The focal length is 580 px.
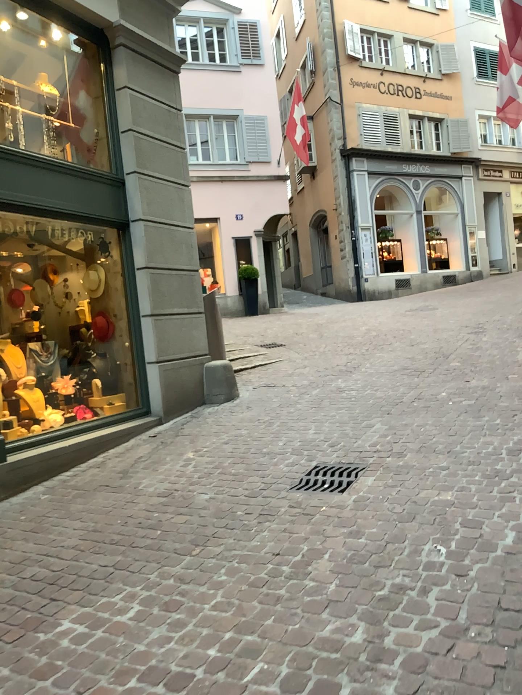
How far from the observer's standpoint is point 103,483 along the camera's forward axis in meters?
4.15

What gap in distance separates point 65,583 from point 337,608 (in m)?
1.33

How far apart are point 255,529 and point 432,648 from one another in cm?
128

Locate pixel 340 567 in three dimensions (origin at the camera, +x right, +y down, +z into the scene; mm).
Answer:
(346, 984, 2510)

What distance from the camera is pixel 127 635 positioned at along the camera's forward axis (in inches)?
89.4

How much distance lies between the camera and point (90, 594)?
2.61 metres

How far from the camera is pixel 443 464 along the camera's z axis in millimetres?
3564

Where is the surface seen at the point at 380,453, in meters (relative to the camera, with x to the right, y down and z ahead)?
(0.83, 0.78, 3.97)

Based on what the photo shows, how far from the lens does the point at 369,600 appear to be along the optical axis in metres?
2.22

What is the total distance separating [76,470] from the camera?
457 cm

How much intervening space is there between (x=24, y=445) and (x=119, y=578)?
8.00ft

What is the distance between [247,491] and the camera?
11.9 feet

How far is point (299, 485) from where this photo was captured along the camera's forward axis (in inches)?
141

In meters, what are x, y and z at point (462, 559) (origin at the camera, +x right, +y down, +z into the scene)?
(0.85, 0.92, 2.43)

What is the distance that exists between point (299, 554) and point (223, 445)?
6.89 feet

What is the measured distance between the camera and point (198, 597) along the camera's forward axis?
2455mm
